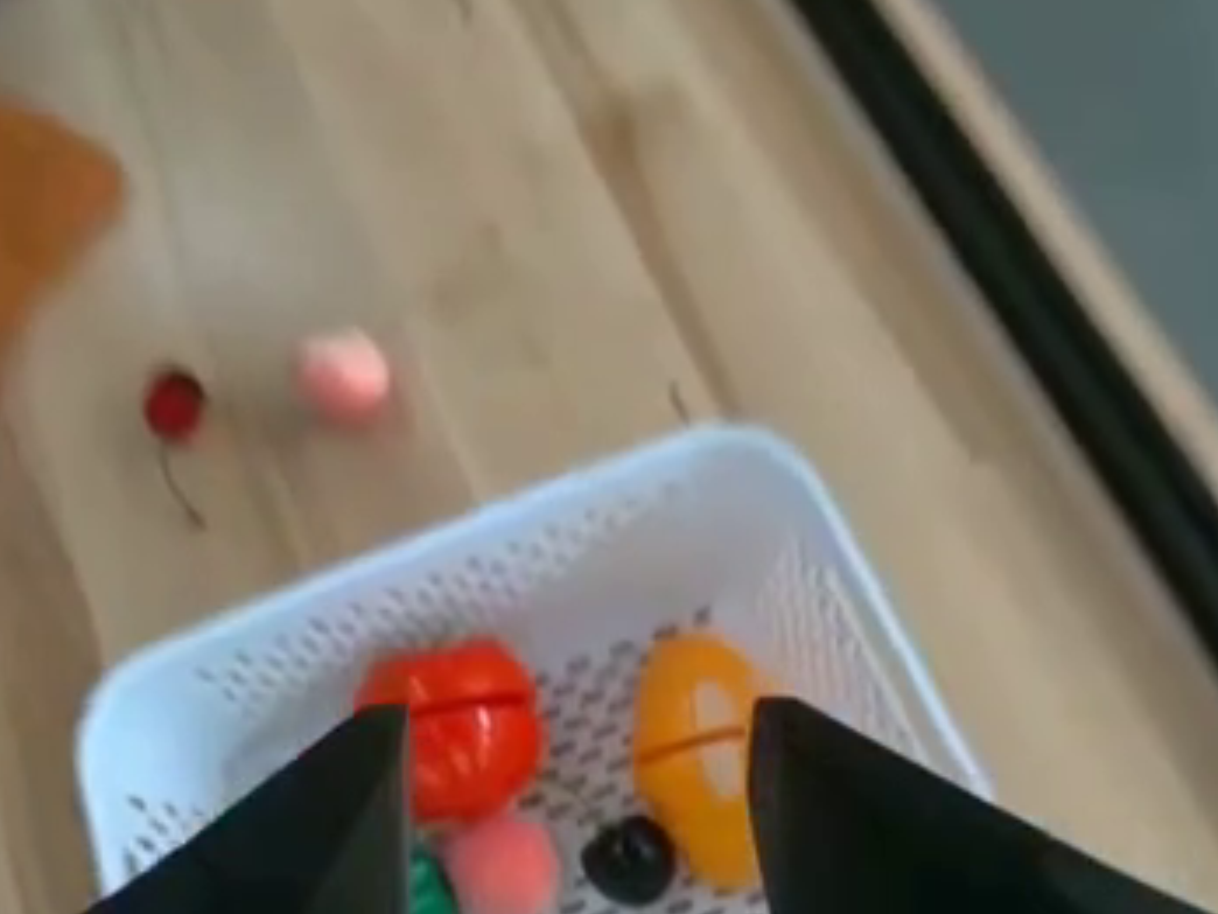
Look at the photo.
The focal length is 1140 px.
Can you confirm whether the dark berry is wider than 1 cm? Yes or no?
yes
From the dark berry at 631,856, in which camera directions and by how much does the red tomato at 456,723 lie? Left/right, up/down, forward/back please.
4.9 cm to the left, 3.9 cm up and 1.4 cm back
